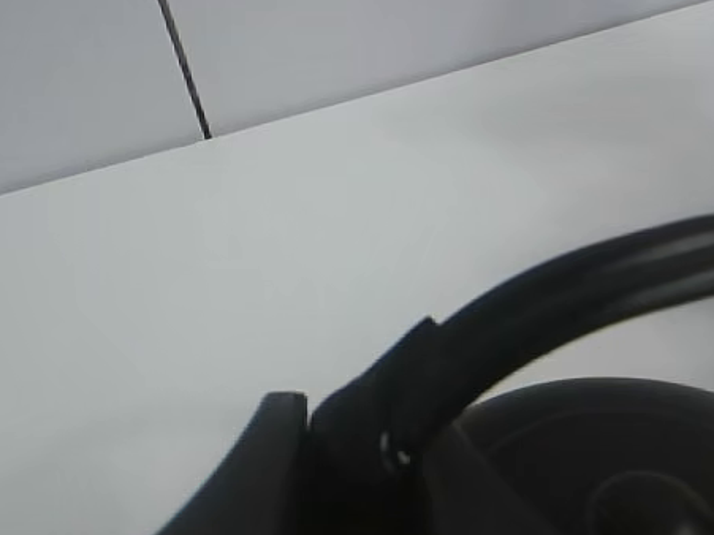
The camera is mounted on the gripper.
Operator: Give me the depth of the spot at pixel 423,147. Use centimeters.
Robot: Depth: 39.7cm.
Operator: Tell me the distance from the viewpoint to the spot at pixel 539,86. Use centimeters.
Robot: It's roughly 42.4cm from the lens.
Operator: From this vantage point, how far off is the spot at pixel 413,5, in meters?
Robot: Around 0.416m.
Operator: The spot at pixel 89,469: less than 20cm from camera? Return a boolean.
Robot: False
